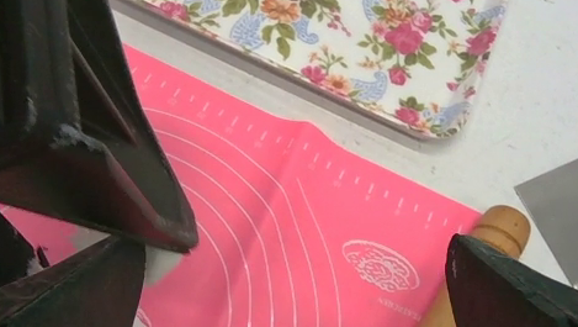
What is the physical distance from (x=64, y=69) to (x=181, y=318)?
20.3 centimetres

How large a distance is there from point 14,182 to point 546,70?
0.37 m

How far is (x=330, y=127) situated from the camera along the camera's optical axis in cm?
33.0

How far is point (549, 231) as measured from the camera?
0.32 meters

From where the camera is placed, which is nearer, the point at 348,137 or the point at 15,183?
the point at 15,183

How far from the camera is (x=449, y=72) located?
35.5 centimetres

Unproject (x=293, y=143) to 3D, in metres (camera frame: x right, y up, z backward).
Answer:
(0.003, 0.011, -0.312)

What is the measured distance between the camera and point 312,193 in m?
0.31

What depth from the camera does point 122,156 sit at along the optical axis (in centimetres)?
13.3

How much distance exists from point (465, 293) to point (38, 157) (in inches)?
3.91

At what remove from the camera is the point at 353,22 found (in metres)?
0.36

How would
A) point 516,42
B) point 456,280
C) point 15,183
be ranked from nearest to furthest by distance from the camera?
point 15,183 → point 456,280 → point 516,42

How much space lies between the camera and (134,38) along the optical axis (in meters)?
0.33

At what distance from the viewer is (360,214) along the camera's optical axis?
30.9 centimetres

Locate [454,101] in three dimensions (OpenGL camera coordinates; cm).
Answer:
(10.7, 4.0, -34.4)

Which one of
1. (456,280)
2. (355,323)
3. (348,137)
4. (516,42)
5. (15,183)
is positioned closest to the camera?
(15,183)

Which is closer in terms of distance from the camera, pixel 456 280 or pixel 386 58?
pixel 456 280

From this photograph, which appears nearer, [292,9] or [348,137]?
[348,137]

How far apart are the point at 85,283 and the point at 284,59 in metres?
0.25

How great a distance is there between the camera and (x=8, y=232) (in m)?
0.17

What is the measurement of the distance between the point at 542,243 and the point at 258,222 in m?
0.17

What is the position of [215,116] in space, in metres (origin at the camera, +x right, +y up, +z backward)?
(-0.043, 0.028, -0.320)

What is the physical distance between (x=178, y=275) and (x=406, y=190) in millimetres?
140
